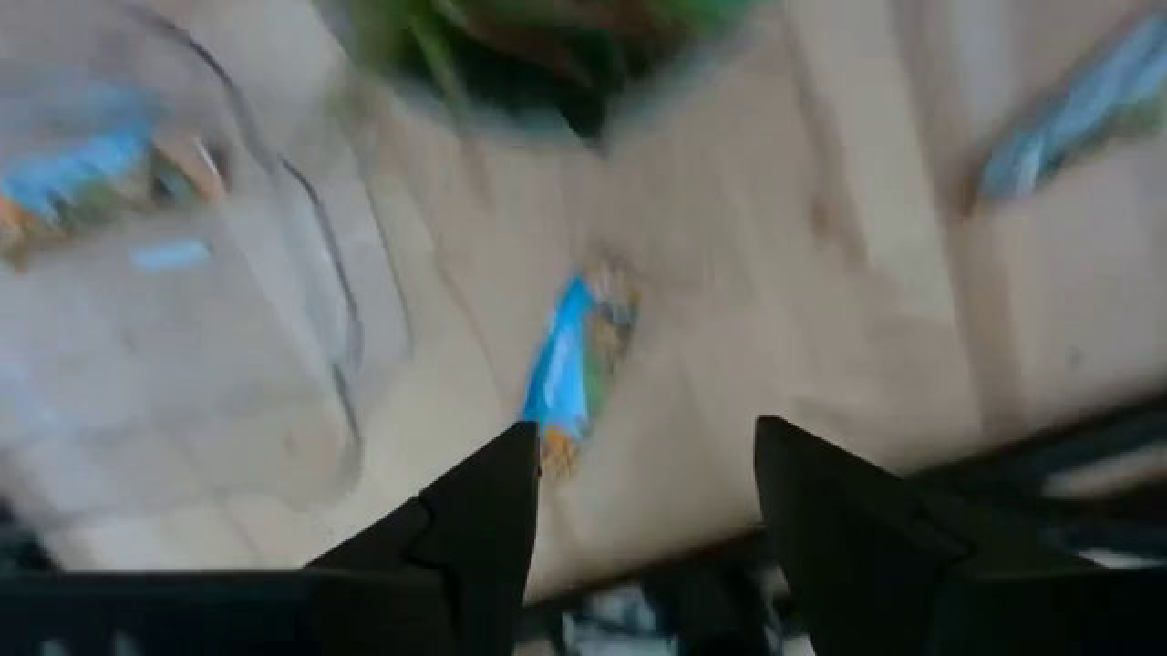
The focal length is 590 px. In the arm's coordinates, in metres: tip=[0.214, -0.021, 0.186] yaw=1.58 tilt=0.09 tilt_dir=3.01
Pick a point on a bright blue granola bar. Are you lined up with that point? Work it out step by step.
Bright blue granola bar: pixel (573, 372)
Spot straight below the gripper: (605, 270)
Error right in the image ≈ -0.016 m
Error up in the image ≈ -0.054 m
Image right, in the arm's axes = (cos(yaw), sin(yaw)) = (cos(1.58), sin(1.58)) = (-0.009, 1.000)
Image up, in the arm's axes = (-sin(yaw), cos(yaw)) = (-1.000, -0.009)
Move = error right × image right + error up × image up = -0.016 × (-0.009, 1.000) + (-0.054) × (-1.000, -0.009) = (0.054, -0.016) m
New position = tip + move = (0.214, -0.021) + (0.054, -0.016) = (0.268, -0.037) m
Length of the move = √(0.054² + (-0.016)²) = 0.056 m
Lined up (within 0.02 m)? 0.056 ≥ 0.02, so no
